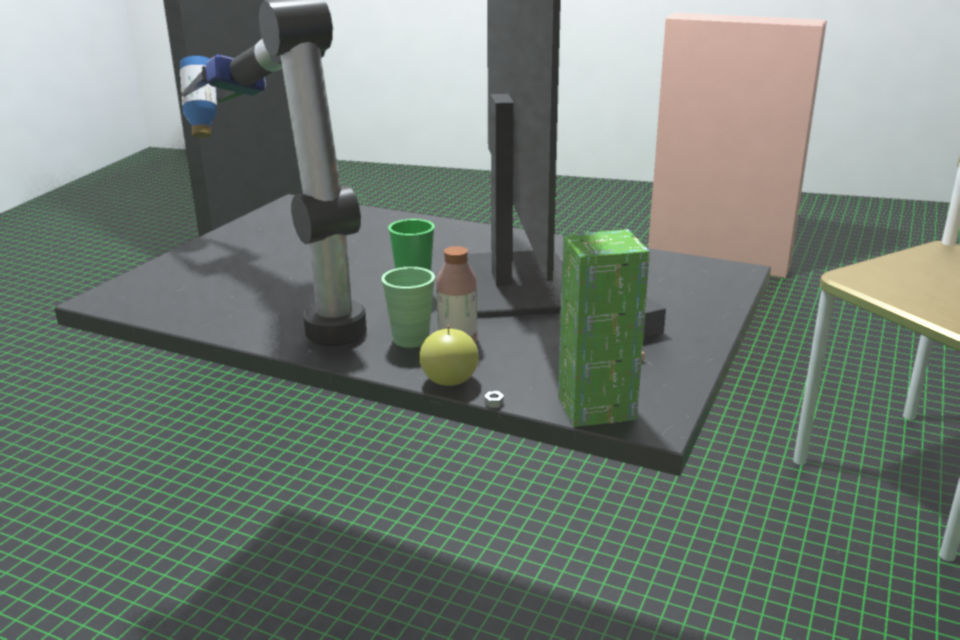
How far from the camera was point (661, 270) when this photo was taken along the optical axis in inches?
56.20

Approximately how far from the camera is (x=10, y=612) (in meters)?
1.699

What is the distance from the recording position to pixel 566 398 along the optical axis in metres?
1.044

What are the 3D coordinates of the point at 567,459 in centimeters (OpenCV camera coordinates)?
(20.3, 32.3, 212.6)

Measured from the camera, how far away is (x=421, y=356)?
109.5cm

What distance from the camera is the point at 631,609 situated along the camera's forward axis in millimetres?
1690

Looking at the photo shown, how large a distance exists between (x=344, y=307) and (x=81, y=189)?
3275 mm

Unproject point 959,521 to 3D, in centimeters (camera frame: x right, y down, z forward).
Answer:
(91.9, 38.6, 175.8)

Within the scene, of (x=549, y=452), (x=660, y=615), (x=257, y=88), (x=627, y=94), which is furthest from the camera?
(x=627, y=94)

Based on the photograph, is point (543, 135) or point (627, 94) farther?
point (627, 94)

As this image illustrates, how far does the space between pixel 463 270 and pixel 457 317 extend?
0.062m

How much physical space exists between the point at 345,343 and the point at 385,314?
0.104 meters

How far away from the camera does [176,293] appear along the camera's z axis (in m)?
1.367

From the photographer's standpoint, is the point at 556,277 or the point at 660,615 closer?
the point at 556,277

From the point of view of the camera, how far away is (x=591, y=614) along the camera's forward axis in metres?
1.679

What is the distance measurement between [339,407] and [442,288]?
124.6cm

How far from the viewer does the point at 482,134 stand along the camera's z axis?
4.163 m
